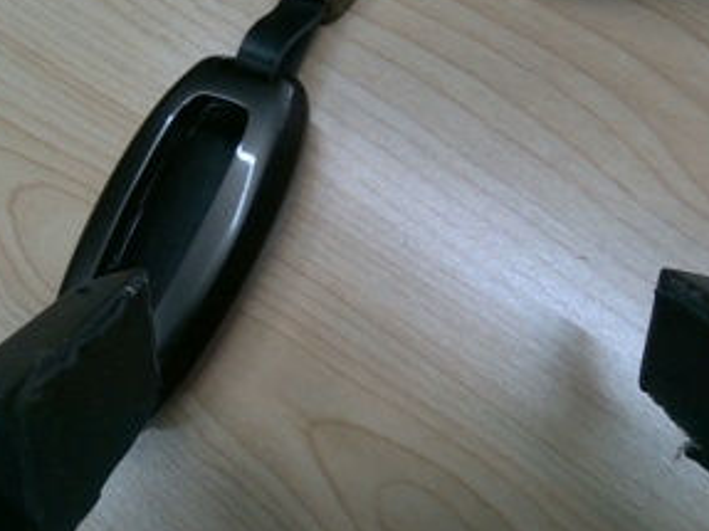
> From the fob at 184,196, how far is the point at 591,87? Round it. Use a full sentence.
The direct distance between the fob at 184,196 and the point at 591,87 works out to 4 inches.
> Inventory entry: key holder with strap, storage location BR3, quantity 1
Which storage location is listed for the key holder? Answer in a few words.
Location BR3
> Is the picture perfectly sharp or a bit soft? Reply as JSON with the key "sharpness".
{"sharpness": "a bit soft"}
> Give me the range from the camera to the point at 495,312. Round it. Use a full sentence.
In this image, the depth of the point at 495,312 is roughly 5 inches.
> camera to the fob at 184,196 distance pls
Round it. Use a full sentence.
From the lens, the fob at 184,196 is about 5 inches away.
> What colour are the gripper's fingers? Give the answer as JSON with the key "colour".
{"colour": "black"}
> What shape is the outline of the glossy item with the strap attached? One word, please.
Oval
